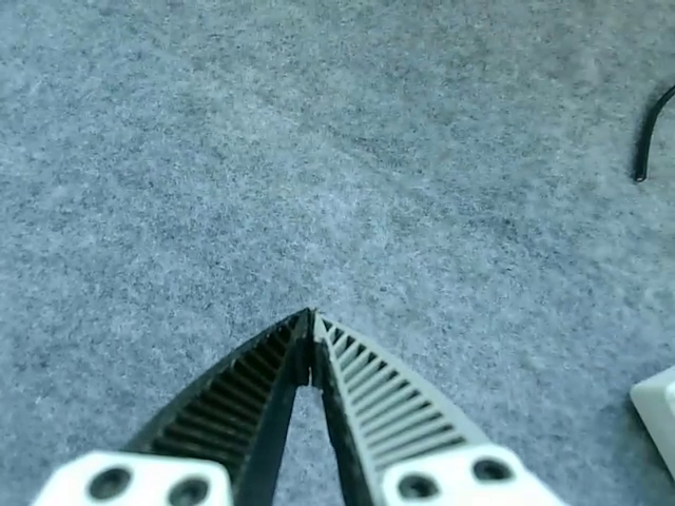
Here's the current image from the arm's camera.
| the surface at <168, 289> → the surface at <420, 438> length | 121 mm. |
| distance from the surface at <476, 485> to the surface at <76, 408> | 140 mm. |
| the surface at <2, 163> to the surface at <496, 78> straight line | 213 mm. |
| depth at the surface at <168, 289> | 175 mm. |
| the surface at <476, 485> range from camera | 71 mm. |
| the surface at <496, 78> range from camera | 219 mm. |
| the surface at <76, 408> camera depth | 159 mm. |
